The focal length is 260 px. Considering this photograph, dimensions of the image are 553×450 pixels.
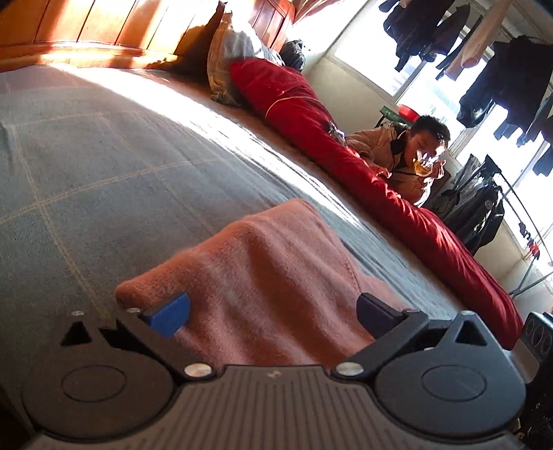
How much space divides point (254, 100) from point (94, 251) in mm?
727

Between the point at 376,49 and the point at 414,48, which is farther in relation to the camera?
the point at 376,49

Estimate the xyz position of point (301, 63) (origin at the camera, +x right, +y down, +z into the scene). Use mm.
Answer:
(181, -1100, 1408)

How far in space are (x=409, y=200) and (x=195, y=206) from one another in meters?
0.933

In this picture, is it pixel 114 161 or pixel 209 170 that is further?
pixel 209 170

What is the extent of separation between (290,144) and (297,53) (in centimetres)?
105.0

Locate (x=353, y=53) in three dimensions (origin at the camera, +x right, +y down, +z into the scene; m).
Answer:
(0.733, -1.649, 1.866)

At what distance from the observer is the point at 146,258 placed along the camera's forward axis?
0.185 m

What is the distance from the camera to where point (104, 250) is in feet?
0.519

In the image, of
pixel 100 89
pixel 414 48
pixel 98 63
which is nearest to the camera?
pixel 100 89

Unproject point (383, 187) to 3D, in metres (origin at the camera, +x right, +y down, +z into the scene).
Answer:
(0.320, -0.135, 0.698)

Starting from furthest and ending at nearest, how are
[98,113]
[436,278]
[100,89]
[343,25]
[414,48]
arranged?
[343,25], [414,48], [436,278], [100,89], [98,113]

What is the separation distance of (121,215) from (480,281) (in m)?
1.018

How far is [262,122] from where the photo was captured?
2.506 ft

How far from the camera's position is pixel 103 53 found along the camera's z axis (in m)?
0.427

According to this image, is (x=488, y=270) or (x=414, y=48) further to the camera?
(x=488, y=270)

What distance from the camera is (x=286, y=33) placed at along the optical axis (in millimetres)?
1080

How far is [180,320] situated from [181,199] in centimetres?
17.6

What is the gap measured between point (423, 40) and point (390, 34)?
268mm

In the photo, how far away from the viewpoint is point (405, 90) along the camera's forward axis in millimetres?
1836

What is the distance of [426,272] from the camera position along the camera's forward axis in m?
0.669

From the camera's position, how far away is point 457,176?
1741 mm

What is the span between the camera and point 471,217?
4.217ft
